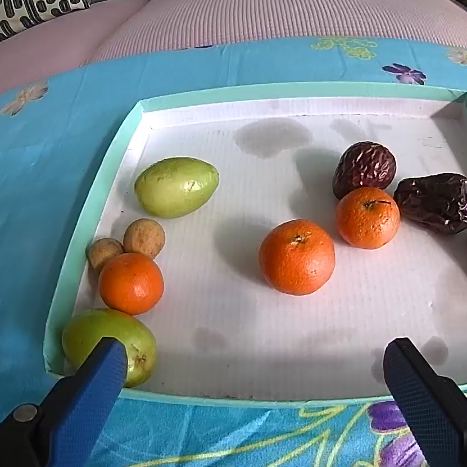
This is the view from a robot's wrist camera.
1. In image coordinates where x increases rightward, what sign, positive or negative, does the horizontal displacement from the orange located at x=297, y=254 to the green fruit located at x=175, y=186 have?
negative
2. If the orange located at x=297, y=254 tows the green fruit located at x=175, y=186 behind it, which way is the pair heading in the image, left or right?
right
